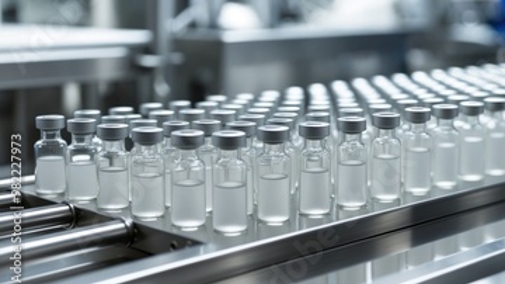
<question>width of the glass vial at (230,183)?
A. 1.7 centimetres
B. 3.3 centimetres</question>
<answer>A</answer>
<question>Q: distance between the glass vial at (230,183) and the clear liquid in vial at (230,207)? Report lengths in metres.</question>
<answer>0.014 metres.</answer>
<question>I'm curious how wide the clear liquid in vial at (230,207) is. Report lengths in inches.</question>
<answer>0.7 inches.</answer>
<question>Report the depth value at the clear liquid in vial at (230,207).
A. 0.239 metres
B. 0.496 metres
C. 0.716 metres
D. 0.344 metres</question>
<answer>C</answer>
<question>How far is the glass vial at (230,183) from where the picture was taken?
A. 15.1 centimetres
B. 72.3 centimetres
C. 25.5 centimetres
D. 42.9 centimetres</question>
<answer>B</answer>
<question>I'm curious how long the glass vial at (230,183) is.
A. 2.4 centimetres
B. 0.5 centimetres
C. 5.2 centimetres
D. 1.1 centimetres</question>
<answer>C</answer>
